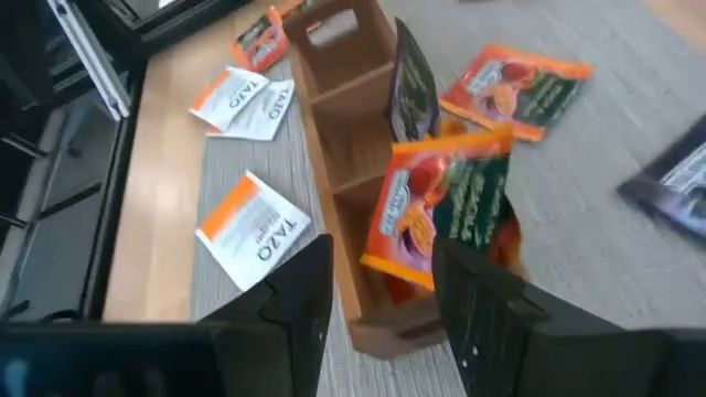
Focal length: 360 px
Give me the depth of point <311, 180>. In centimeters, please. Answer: 26.9 cm
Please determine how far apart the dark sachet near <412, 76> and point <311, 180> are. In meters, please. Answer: 0.112 m
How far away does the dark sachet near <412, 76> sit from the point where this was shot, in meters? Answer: 0.193 m
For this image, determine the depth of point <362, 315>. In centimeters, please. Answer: 15.6 cm
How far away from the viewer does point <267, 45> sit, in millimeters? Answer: 369 mm
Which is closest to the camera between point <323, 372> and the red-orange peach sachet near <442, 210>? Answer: the red-orange peach sachet near <442, 210>
